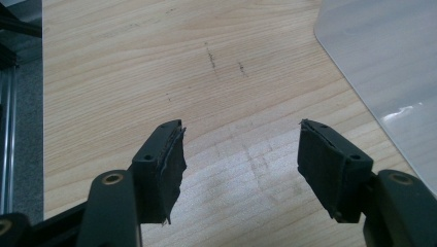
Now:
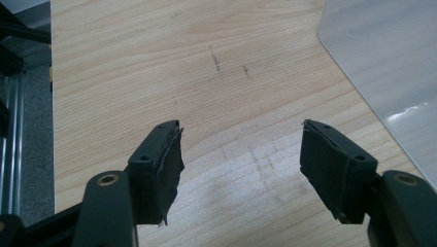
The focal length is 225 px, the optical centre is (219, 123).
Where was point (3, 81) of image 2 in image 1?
out of view
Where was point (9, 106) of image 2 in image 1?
[2, 101]
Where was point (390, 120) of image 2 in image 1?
[385, 120]
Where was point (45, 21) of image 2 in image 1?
[39, 14]
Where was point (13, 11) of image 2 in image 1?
[6, 4]
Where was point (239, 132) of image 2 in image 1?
[234, 130]
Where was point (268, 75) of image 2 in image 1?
[264, 73]
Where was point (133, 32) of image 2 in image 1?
[127, 27]
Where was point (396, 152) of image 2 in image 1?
[391, 152]
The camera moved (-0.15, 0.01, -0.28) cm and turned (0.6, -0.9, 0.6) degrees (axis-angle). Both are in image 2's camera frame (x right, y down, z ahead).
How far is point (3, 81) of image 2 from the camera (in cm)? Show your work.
In image 1: out of view, so can't triangulate
Depth by eye: about 105.7 cm
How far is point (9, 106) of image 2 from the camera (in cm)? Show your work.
In image 1: (2, 101)
Lens distortion: small
Without the rotation = (2, 101) rotated by (-0.6, 0.9, -0.6) degrees = (9, 106)
Parallax in x = 9 - 9 = 0 px, too small to triangulate
Depth by eye: about 99.5 cm
